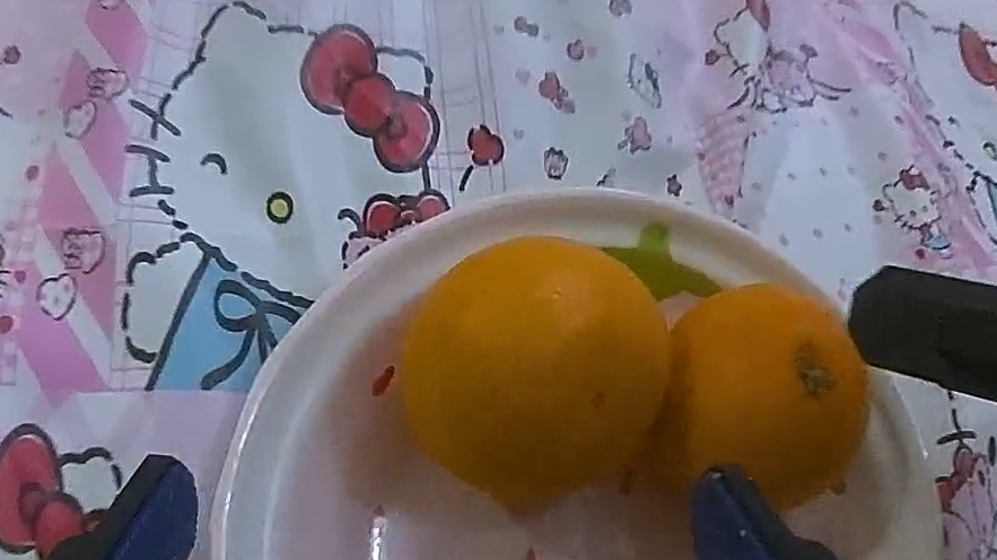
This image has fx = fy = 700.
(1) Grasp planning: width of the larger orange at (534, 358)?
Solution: Maybe 5.9 cm.
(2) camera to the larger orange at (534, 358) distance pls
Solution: Approximately 14.1 cm.
